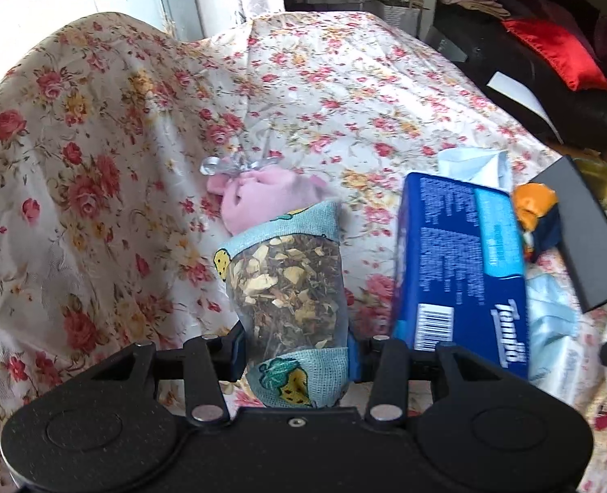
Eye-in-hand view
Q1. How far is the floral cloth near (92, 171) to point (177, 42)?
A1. 27.7 cm

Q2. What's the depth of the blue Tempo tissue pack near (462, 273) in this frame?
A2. 16.4 cm

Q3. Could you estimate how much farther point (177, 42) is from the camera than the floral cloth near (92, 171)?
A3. 15.8 cm

